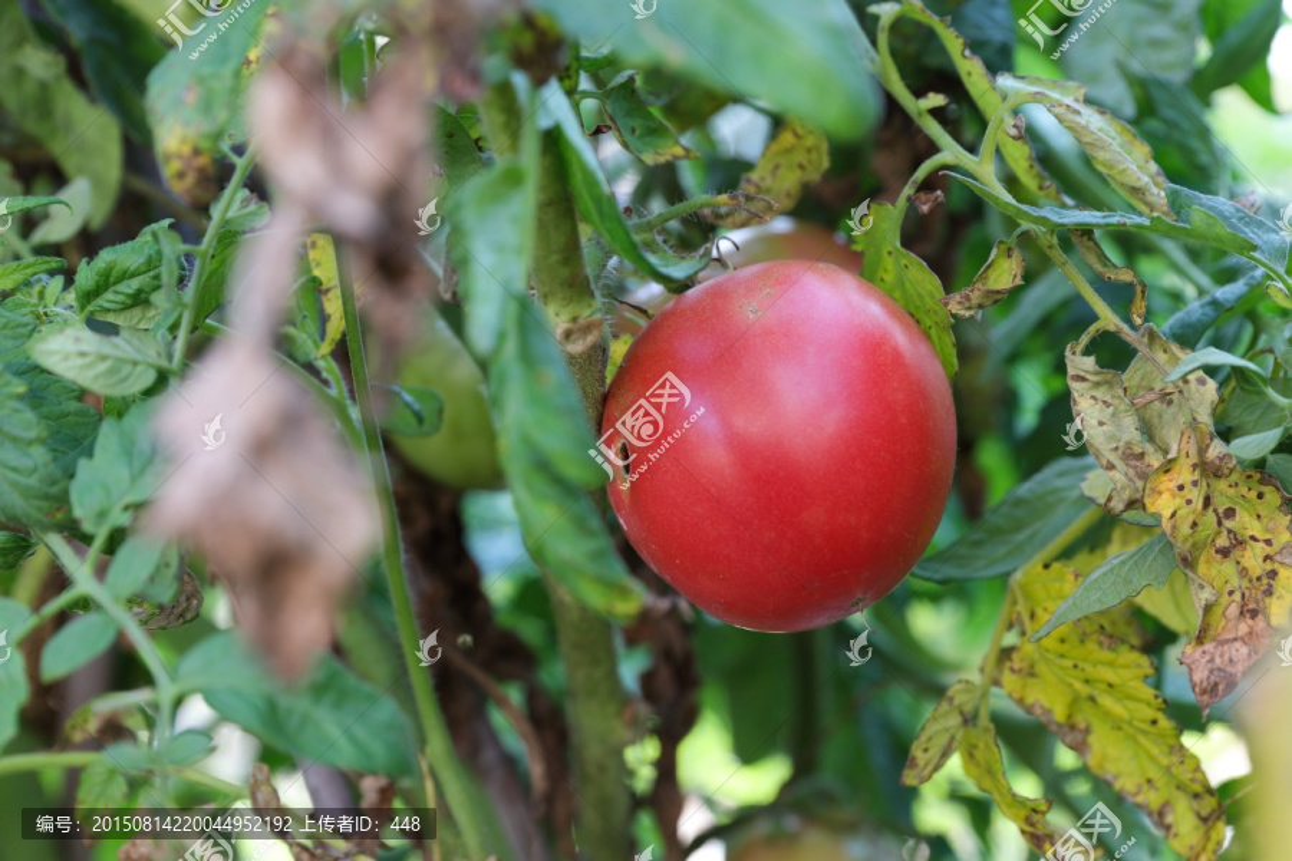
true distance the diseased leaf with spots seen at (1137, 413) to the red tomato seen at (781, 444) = 3.2 inches
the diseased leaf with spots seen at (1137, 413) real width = 1.5 inches
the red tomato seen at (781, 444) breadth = 3.1 inches
